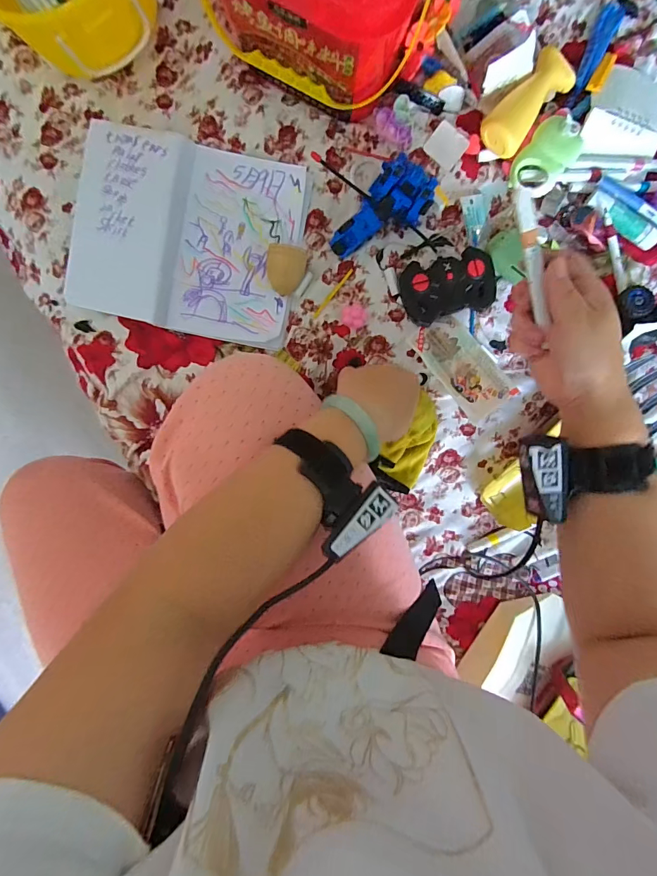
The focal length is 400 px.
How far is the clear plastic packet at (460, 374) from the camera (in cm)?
46.9
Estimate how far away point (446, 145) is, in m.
0.474
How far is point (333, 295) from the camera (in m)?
0.485
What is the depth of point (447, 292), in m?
0.456
